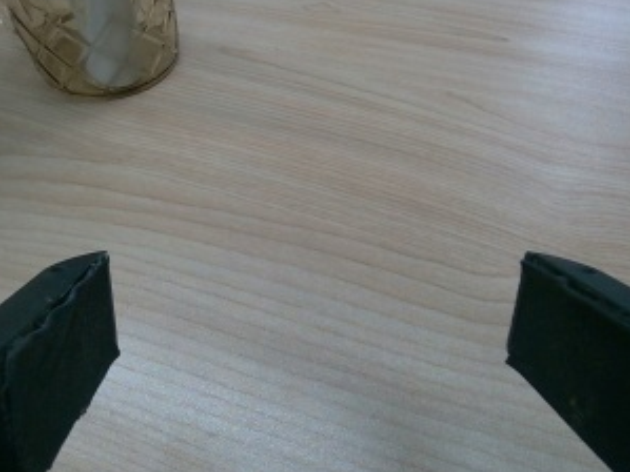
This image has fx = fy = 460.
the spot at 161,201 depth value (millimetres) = 175
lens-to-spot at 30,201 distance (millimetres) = 170
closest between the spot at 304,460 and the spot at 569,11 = spot at 304,460
